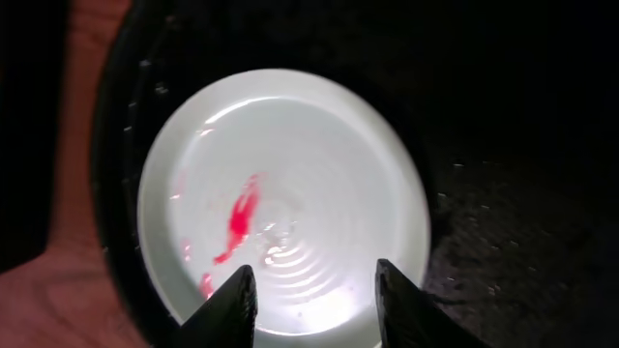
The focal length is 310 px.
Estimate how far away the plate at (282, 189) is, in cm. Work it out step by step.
Actual span ≈ 19.4 cm
Edge pixels: (138, 208), (427, 208)
Apparent span = 427 - 138 = 289 px
Depth = focal length · actual span / apparent span = 310 · 19.4 / 289 = 20.8 cm
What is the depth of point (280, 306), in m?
0.209
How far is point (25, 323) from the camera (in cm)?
29.6
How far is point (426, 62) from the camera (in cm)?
17.6
